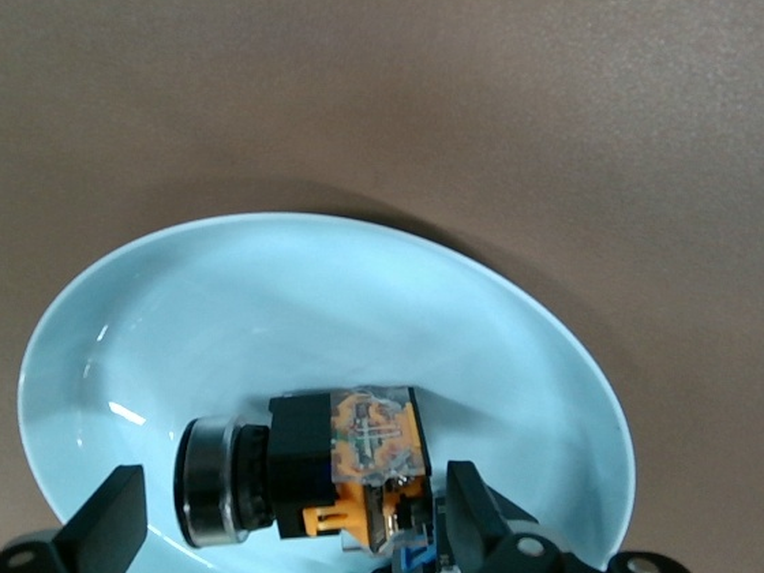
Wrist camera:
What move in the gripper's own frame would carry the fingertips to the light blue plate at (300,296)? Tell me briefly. Approximately 0.2 centimeters to the right, 5.7 centimeters up and 0.8 centimeters back.
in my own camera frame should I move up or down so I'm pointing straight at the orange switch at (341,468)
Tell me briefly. In the picture, up.
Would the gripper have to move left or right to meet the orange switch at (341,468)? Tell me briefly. Right for the orange switch at (341,468).
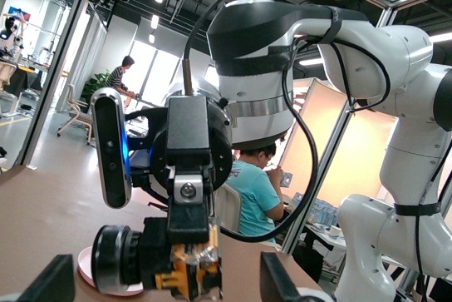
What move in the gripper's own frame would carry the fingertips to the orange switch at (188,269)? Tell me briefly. Approximately 1.0 centimeters to the right, 2.3 centimeters down and 3.3 centimeters forward.
